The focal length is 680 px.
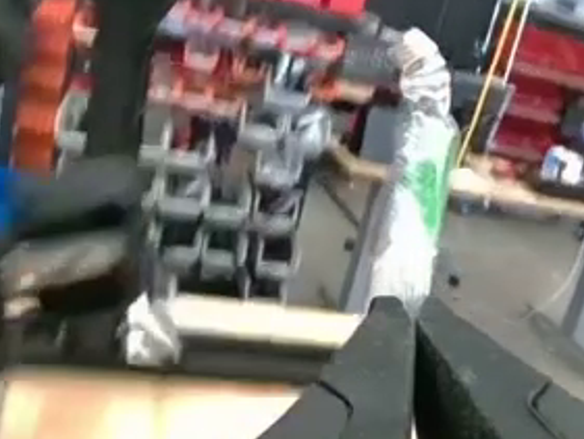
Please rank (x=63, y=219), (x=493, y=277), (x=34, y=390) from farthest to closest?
1. (x=493, y=277)
2. (x=34, y=390)
3. (x=63, y=219)

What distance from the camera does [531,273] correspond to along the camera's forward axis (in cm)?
401.1

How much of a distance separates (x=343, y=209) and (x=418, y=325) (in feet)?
14.104

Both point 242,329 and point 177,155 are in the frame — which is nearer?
point 242,329

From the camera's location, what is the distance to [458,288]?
3.506 meters

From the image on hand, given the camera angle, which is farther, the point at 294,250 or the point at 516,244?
the point at 516,244

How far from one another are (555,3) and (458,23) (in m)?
0.812

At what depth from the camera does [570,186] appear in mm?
2693

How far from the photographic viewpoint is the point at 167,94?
222.1cm

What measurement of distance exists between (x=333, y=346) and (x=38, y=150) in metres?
1.971

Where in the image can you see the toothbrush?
(410,217)

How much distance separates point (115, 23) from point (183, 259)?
187.8cm

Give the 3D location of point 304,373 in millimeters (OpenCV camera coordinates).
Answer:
(14, 161, 706)

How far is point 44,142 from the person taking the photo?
7.986 ft

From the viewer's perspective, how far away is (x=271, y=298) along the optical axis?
2505 millimetres

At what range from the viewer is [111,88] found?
0.561m

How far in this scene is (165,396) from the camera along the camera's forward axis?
0.645 meters

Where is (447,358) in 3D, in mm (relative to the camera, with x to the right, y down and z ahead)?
(19, 17, 80)
